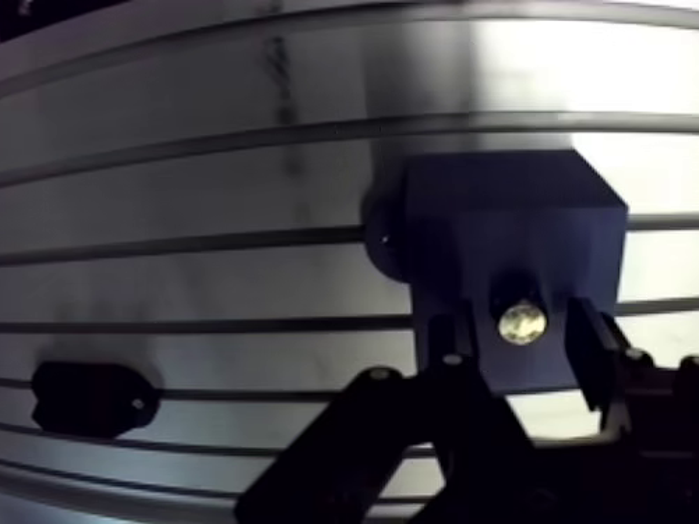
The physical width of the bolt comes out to 1.6cm.
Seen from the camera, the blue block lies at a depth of 17.0cm.
